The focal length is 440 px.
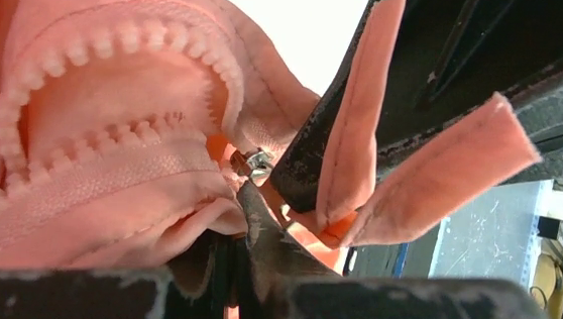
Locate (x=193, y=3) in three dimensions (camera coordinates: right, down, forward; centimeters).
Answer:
(-1.5, -2.7, 7.2)

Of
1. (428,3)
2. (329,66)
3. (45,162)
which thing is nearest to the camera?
(45,162)

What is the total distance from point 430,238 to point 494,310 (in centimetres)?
31.3

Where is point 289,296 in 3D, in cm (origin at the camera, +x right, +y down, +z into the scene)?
(0.0, 1.0, 3.3)

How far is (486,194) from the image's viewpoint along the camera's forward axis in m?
0.431

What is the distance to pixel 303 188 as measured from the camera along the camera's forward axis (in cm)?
9.1

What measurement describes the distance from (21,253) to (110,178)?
16 mm

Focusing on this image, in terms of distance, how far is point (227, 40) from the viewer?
7.9 cm

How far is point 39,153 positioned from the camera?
0.063m

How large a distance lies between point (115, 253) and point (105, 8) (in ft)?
0.121

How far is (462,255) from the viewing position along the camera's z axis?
0.398 metres

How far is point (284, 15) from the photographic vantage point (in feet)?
0.574

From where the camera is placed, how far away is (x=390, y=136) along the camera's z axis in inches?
3.23

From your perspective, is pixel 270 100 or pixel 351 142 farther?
pixel 270 100

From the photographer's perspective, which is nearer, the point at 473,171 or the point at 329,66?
the point at 473,171

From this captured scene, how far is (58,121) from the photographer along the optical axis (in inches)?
2.50

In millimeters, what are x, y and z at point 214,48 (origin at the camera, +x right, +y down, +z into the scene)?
(-12, -19, 74)

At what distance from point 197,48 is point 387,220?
0.043m

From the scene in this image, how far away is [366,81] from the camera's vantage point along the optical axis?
0.075 metres

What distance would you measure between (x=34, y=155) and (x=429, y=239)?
0.306 meters

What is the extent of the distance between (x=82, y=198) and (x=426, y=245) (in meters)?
0.300

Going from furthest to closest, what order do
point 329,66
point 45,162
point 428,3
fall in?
1. point 329,66
2. point 428,3
3. point 45,162

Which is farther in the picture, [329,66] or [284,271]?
[329,66]
